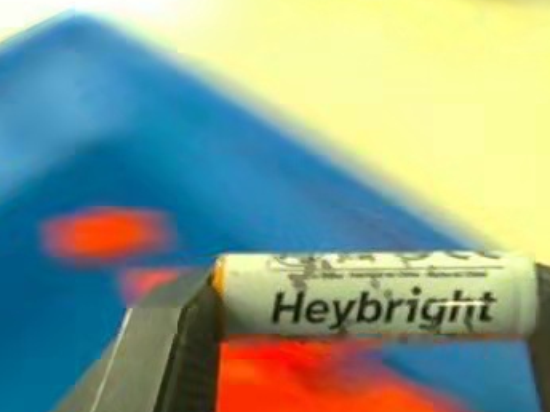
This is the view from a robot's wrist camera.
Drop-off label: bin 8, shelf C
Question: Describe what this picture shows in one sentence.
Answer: A gripper holds a scuffed white cylinder printed with "Heybright", with a blurry blue object, orange-red patches and a pale yellow surface behind it.

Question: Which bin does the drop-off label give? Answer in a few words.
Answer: Bin 8

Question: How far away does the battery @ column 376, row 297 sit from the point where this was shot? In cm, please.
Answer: Depth: 8.9 centimeters.

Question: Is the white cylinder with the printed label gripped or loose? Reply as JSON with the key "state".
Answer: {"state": "gripped"}

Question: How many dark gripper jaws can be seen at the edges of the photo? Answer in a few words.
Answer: Two jaws

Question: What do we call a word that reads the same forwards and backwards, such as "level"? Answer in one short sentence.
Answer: It is called a palindrome.

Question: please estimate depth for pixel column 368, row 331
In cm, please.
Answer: Roughly 9.0 centimeters.

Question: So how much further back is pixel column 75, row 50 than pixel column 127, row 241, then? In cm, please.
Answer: About 5.2 centimeters further away.

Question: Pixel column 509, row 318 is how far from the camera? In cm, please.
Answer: Pixel column 509, row 318 sits about 8.9 centimeters away.

